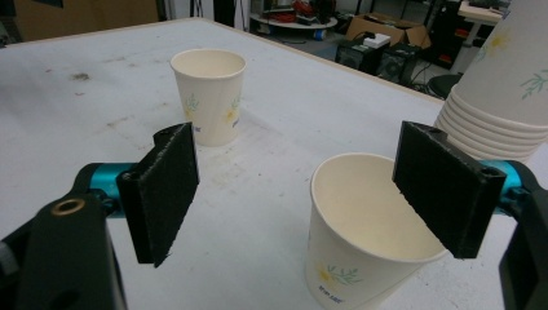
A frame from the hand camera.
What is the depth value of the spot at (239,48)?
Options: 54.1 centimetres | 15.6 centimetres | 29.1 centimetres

54.1 centimetres

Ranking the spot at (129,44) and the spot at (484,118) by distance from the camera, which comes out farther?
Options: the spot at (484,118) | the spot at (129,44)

the spot at (129,44)

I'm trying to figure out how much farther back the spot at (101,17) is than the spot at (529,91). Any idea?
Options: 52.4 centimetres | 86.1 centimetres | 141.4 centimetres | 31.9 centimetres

141.4 centimetres

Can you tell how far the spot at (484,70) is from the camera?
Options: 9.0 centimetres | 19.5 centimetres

19.5 centimetres

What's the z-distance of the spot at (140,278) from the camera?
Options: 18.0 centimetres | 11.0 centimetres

18.0 centimetres

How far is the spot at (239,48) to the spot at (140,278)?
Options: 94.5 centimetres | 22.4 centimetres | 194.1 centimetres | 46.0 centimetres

46.0 centimetres

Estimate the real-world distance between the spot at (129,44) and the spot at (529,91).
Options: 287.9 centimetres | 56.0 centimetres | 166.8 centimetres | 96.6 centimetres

56.0 centimetres

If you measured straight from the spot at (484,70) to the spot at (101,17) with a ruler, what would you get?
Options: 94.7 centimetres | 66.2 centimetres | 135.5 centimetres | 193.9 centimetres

193.9 centimetres

